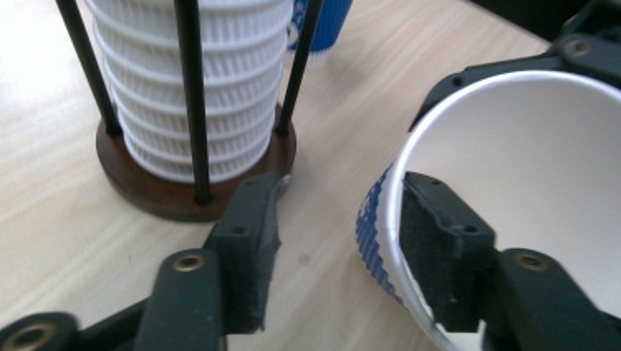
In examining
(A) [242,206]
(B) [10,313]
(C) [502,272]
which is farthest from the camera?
(B) [10,313]

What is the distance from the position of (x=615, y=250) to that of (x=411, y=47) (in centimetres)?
27.5

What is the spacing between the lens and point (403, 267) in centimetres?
7.8

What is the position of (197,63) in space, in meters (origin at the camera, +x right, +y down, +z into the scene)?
(-0.035, -0.035, 0.112)

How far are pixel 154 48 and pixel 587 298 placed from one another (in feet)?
0.431

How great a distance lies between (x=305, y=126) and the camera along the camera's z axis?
0.780ft

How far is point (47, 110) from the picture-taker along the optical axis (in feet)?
0.661

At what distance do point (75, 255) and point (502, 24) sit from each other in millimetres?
458

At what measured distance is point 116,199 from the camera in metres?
0.177

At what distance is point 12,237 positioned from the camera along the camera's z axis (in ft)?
0.510

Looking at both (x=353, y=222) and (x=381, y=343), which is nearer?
(x=381, y=343)

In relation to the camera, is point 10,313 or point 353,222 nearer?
point 10,313

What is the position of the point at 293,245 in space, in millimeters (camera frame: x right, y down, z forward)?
(-9, 36, 183)

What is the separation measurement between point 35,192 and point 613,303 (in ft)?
0.740

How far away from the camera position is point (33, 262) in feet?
0.495

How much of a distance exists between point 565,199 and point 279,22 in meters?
0.113

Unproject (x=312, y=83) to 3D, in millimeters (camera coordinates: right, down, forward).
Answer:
(1, -68, 267)

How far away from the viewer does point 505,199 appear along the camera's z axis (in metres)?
0.122

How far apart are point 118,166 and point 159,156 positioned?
0.097 ft

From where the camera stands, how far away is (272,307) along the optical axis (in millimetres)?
161

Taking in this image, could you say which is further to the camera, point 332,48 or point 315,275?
point 332,48

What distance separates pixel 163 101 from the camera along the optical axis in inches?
5.44

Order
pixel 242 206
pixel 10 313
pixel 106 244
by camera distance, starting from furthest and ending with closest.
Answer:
pixel 106 244
pixel 10 313
pixel 242 206
